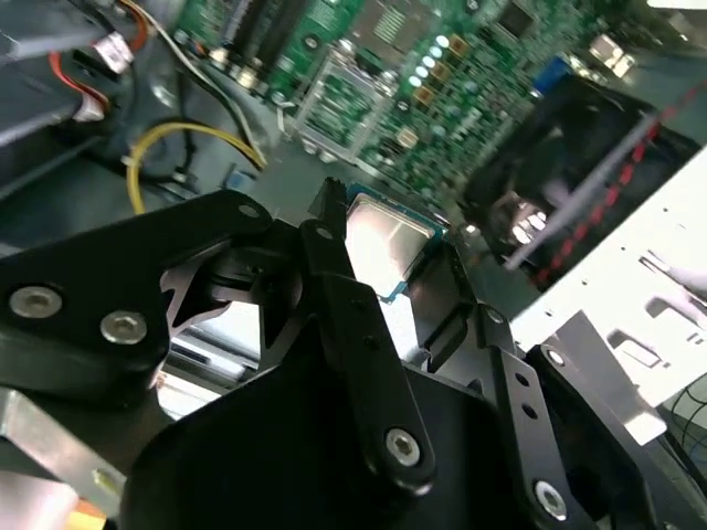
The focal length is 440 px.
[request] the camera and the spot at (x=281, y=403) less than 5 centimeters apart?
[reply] no
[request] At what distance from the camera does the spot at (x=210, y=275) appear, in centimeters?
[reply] roughly 10.5 centimeters
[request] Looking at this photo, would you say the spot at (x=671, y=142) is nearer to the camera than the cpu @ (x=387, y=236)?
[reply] no
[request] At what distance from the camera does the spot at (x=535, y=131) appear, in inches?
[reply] roughly 10.2 inches
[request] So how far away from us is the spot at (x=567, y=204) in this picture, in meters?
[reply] roughly 0.194 meters
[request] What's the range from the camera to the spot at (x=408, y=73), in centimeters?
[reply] roughly 29.7 centimeters
